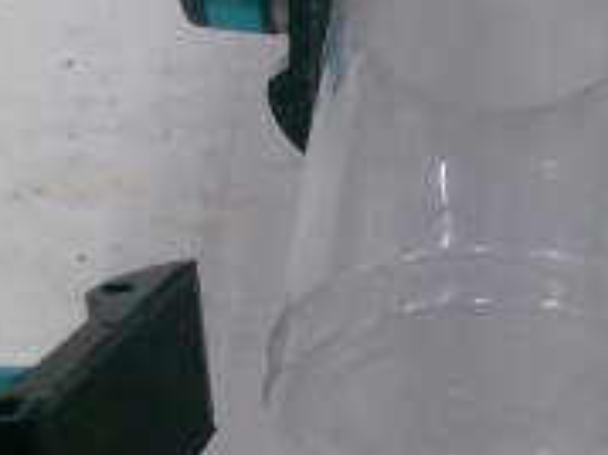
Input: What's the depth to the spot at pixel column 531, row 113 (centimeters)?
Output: Depth: 9.1 cm.
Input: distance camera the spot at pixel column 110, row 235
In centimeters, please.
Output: The spot at pixel column 110, row 235 sits about 23.9 cm away.
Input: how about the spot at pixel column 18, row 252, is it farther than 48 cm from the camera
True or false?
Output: False.
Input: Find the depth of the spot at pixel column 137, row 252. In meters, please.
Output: The depth is 0.237 m.
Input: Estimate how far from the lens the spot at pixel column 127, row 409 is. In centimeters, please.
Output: Around 8.5 cm.
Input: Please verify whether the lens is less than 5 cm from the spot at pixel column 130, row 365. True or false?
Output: False.
